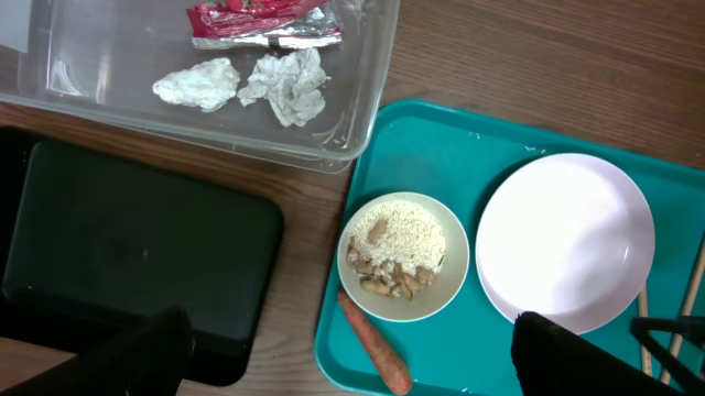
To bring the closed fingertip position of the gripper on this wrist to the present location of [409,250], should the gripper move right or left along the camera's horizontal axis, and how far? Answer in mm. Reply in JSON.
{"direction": "right", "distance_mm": 54}

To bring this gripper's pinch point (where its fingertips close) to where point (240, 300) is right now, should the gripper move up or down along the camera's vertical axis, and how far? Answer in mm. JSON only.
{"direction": "down", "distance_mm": 70}

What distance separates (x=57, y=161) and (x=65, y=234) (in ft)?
0.239

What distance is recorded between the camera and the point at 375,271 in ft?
1.127

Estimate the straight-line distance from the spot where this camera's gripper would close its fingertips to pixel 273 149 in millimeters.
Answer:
265

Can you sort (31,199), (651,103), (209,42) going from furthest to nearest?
1. (651,103)
2. (31,199)
3. (209,42)

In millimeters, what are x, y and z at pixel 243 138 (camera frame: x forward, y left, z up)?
(342, 105, 58)

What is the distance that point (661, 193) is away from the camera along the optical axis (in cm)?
37.7

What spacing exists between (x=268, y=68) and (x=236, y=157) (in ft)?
0.307

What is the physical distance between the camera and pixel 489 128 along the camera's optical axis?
35.7cm

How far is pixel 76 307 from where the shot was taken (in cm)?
35.8

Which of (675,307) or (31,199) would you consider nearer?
(31,199)

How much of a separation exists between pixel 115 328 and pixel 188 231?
126 millimetres

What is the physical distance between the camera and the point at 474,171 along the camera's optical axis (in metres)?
0.365

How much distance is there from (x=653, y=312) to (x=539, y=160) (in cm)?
22.2

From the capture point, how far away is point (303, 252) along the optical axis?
36.6 centimetres

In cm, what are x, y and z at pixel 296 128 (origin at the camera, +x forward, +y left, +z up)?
(34.5, 5.5, 6.9)

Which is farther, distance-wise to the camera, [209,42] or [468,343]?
[468,343]

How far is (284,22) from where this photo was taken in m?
0.306

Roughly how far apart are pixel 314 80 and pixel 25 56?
0.264 metres

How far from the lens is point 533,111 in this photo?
0.365 meters

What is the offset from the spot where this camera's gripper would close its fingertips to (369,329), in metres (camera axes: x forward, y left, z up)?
(0.262, -0.017, -0.097)

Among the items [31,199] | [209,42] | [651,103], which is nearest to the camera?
[209,42]

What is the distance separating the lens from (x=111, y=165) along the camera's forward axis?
13.68 inches

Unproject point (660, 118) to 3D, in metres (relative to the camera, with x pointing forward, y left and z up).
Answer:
(0.372, -0.322, 0.085)

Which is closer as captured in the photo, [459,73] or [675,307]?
[459,73]

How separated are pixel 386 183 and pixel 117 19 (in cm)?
30.0
